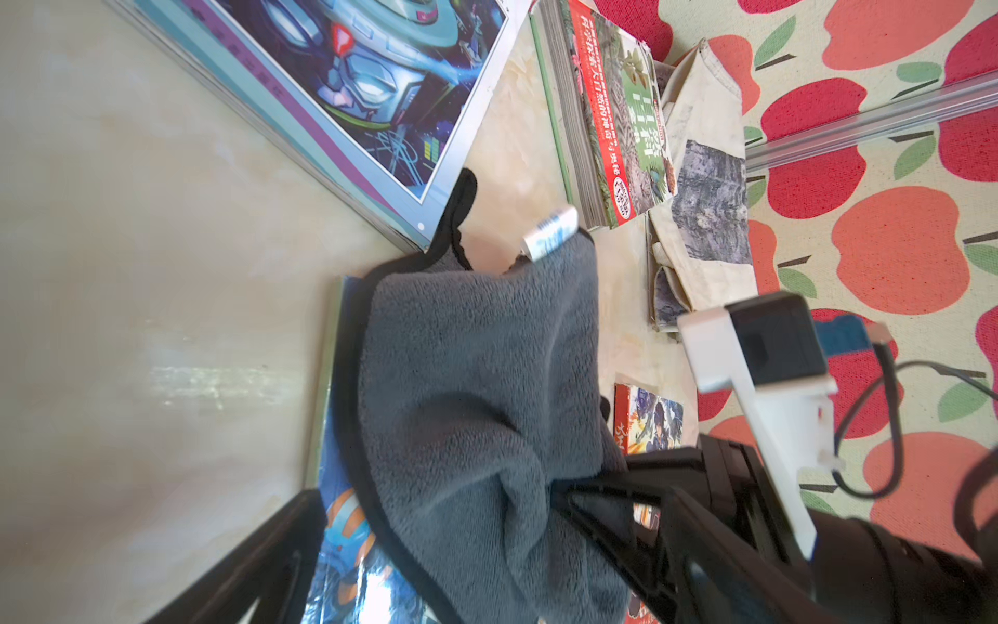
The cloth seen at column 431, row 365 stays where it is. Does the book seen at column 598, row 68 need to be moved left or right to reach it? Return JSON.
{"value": "left"}
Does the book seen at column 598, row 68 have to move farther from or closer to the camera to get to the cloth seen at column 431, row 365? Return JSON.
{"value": "closer"}
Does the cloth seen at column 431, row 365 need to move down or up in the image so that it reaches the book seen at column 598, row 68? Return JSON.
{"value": "up"}
